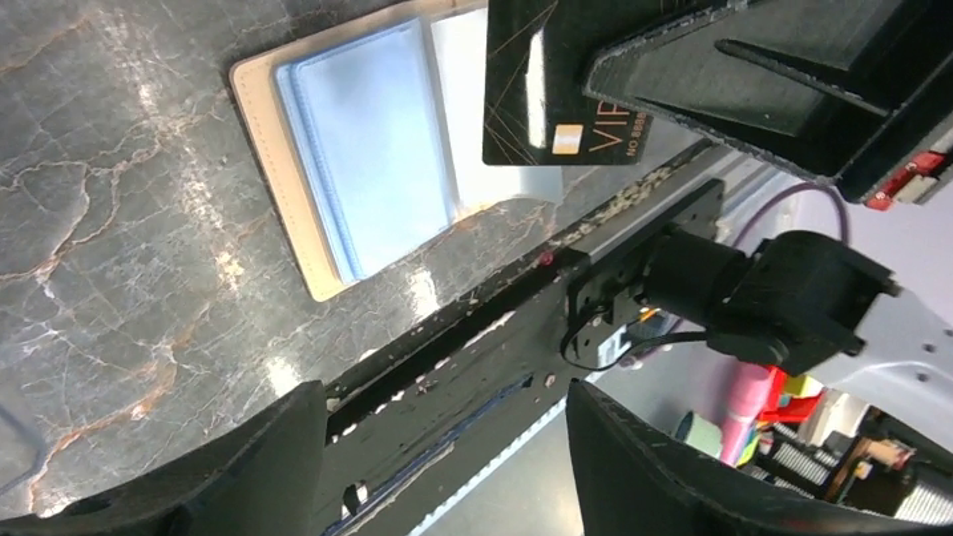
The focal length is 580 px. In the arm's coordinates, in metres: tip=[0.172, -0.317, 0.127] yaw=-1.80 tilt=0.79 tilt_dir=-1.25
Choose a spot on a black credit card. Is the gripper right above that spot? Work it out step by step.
Black credit card: pixel (537, 93)
Going straight down, the gripper lands at: (246, 255)
Offset right in the picture ≈ 0.062 m
Offset up in the picture ≈ 0.065 m
Picture right, in the arm's axes = (cos(yaw), sin(yaw)) = (cos(-1.80), sin(-1.80)) = (-0.227, -0.974)
Picture up, in the arm's axes = (-sin(yaw), cos(yaw)) = (0.974, -0.227)
Move = offset right · picture right + offset up · picture up = 0.062 · (-0.227, -0.974) + 0.065 · (0.974, -0.227) = (0.049, -0.075) m
Goal = tip + move = (0.172, -0.317) + (0.049, -0.075) = (0.221, -0.392) m
Distance to move = √(0.049² + (-0.075)²) = 0.090 m
Lined up (within 0.02 m)? 0.090 ≥ 0.02, so no
